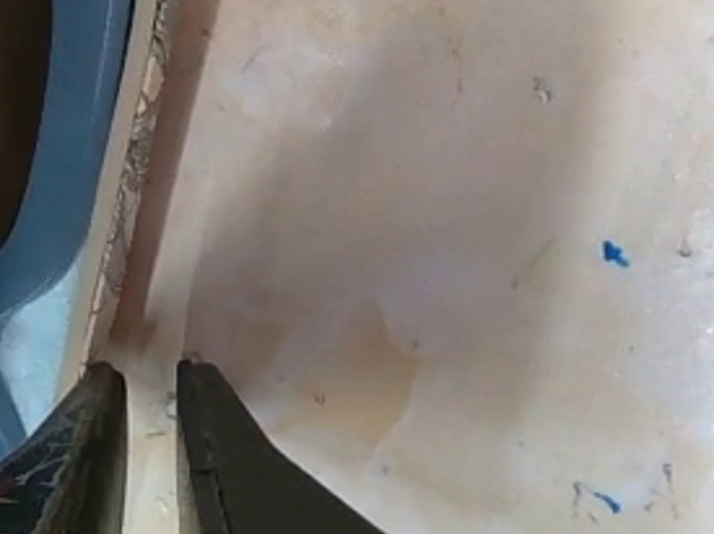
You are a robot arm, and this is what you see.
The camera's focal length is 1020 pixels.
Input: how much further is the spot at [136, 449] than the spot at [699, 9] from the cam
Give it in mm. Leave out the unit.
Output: 37
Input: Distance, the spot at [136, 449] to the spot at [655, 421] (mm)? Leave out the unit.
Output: 75
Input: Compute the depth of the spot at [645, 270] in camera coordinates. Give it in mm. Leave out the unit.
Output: 131
